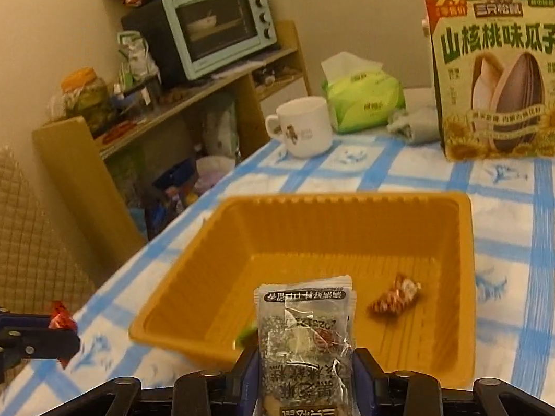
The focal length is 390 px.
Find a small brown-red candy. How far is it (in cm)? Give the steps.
Location: (394, 298)
Edge pixels: (381, 316), (413, 280)
Apparent span = √((413 - 381)² + (316 - 280)²) = 48 px
Actual span ≈ 4.4 cm
Distance from the camera = focal length · actual span / apparent span = 390 · 4.4 / 48 = 35.8 cm
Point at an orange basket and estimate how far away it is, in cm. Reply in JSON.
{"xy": [463, 267], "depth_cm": 28.8}
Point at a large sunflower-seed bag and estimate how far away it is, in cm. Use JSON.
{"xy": [497, 79], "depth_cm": 43.8}
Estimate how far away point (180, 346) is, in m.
0.29
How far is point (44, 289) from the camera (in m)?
0.91
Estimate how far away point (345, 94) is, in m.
0.65
